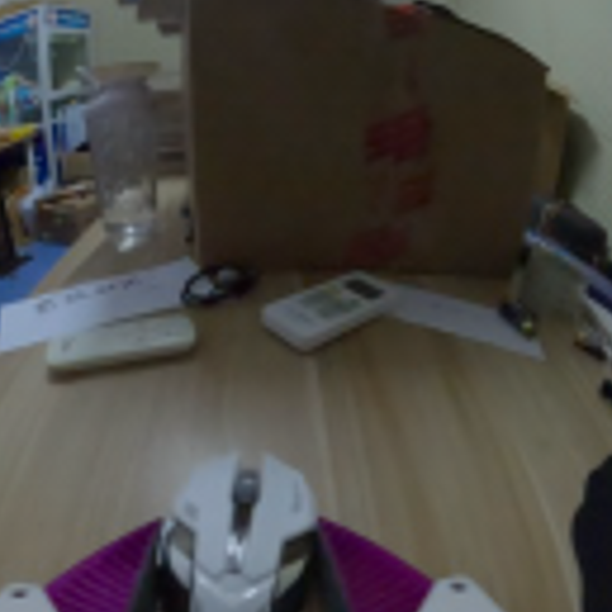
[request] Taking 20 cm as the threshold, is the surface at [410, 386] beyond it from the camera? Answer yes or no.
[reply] Yes
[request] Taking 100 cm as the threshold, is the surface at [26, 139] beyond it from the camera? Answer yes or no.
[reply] Yes
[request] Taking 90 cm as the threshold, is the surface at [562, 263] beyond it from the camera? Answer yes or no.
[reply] No
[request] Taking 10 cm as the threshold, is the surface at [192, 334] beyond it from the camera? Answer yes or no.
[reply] Yes
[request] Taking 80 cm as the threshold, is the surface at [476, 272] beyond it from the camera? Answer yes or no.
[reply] No
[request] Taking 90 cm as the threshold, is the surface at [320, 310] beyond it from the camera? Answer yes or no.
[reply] No
